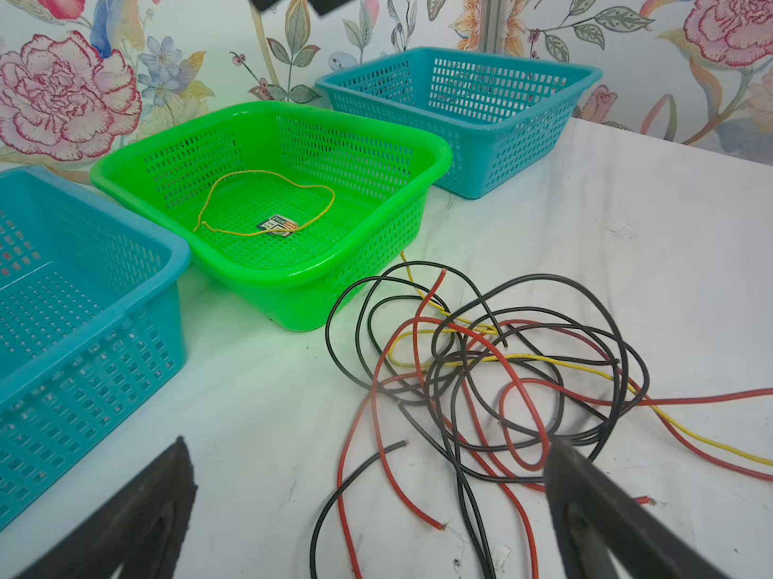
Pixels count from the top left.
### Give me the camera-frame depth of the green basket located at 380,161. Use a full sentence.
From the lens, the green basket located at 380,161 is about 438 millimetres away.

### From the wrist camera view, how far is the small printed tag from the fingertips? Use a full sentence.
Distance from the claw tips to the small printed tag is estimated at 379 millimetres.

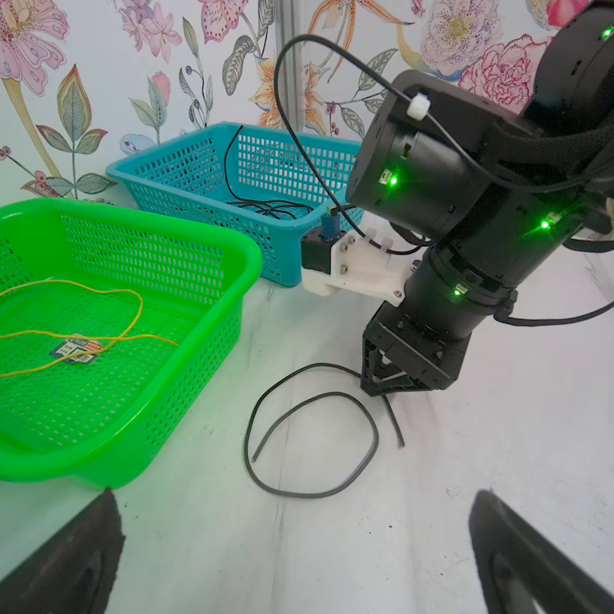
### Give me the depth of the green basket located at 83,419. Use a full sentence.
From the lens, the green basket is about 323 millimetres away.

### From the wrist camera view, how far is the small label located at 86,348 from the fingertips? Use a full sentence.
Distance from the claw tips to the small label located at 86,348 is estimated at 368 millimetres.

